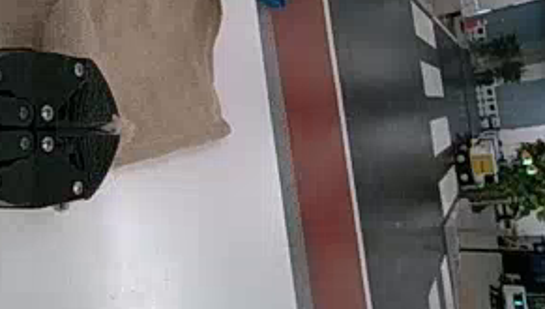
### distance camera the spot at pixel (298, 186)
237.6 centimeters

### How far away from the viewer does the spot at pixel (199, 165) sit?
42.8 centimeters

### What distance separates the spot at pixel (298, 186) from the spot at pixel (441, 176)?
505.8 centimeters

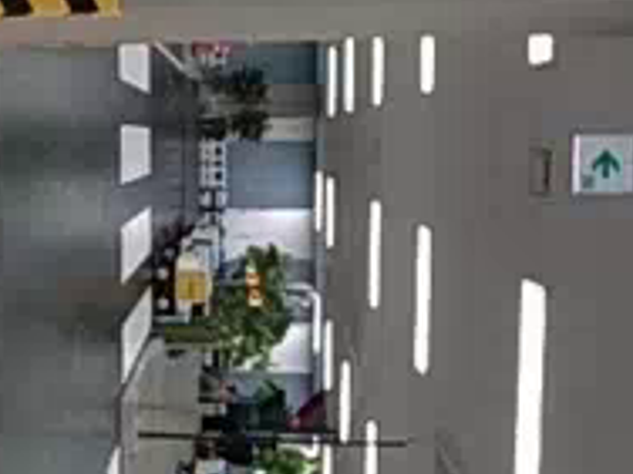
### distance camera the spot at pixel (550, 280)
401.1 centimeters

### How far away from the viewer does the spot at pixel (186, 284) sit?
880.2 centimeters

### What distance separates the spot at pixel (550, 280) from the spot at pixel (560, 15)?
195.4 centimeters

